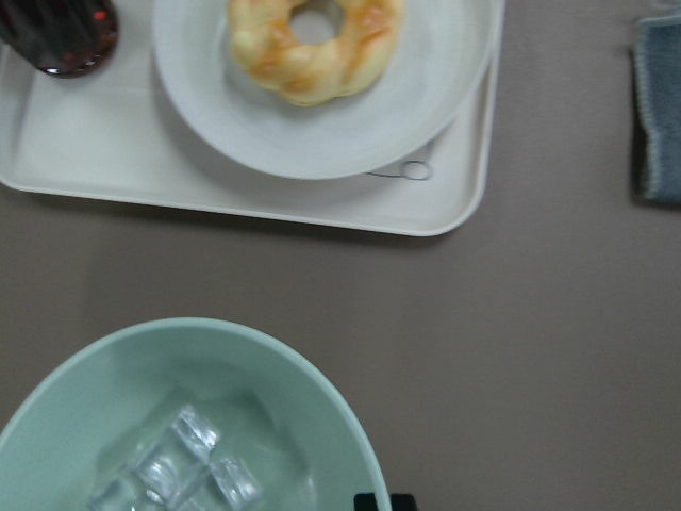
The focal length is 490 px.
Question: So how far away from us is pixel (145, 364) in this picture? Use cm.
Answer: 17.5 cm.

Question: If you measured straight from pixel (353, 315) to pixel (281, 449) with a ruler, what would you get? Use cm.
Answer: 11.0 cm.

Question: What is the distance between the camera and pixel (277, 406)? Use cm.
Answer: 19.0 cm.

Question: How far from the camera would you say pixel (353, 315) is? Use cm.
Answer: 28.9 cm.

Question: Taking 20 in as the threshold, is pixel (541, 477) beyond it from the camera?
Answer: No.

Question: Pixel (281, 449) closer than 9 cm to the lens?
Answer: No.

